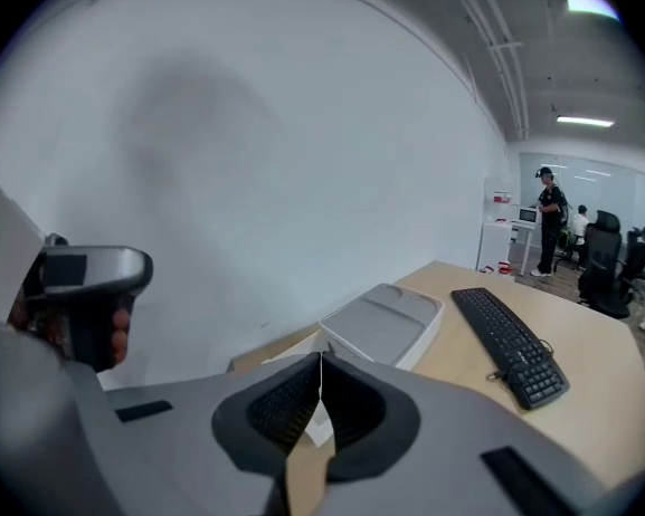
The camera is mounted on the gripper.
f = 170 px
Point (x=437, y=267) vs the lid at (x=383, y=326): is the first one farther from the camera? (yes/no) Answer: yes
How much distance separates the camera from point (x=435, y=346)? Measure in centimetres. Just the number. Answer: 32.7
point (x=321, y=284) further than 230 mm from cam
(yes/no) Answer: yes
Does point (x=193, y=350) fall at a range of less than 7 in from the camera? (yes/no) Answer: no
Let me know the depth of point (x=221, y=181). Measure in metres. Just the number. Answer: 0.308
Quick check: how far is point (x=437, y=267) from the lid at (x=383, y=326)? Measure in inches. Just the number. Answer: 23.6
